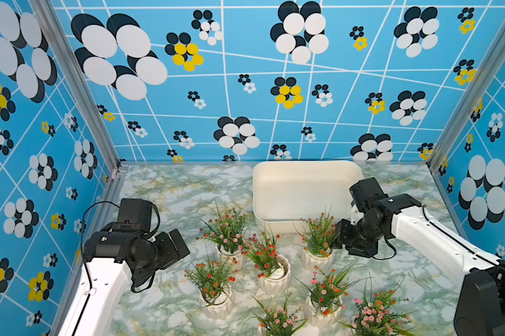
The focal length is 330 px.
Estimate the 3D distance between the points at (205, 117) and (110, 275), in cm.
71.2
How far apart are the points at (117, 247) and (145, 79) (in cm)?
65.1
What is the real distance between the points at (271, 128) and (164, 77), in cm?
38.5
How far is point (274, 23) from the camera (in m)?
0.892
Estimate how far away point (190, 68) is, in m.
0.986
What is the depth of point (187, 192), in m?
1.148
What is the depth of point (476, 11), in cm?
85.9
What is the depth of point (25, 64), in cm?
79.6
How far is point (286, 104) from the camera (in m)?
1.084
